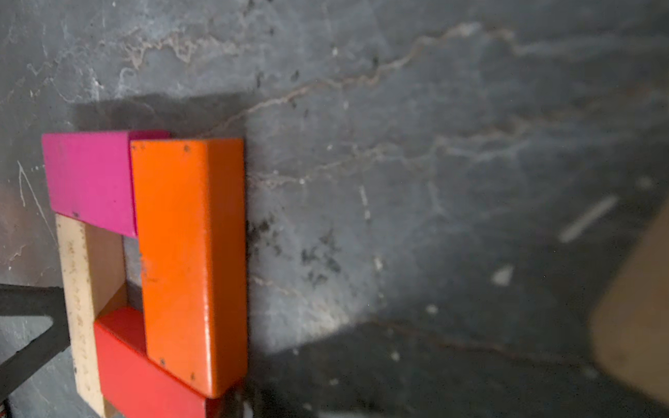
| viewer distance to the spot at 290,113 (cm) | 7.8 |
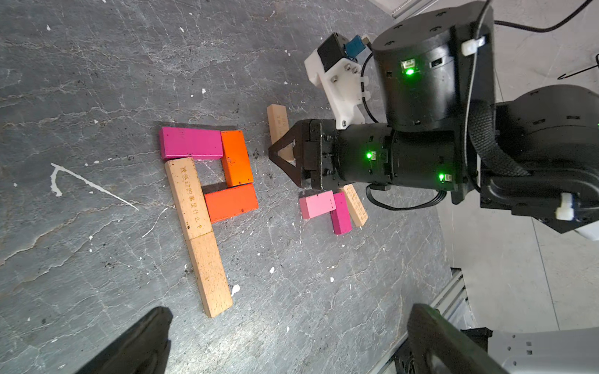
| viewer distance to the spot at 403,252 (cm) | 53.2 |
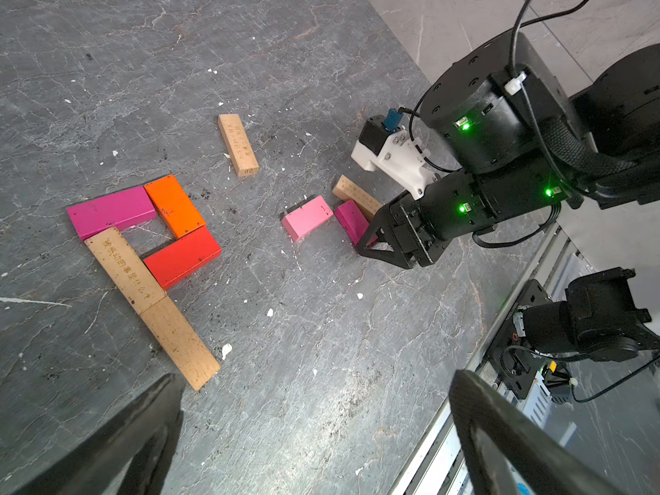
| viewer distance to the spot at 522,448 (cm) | 6.9 |
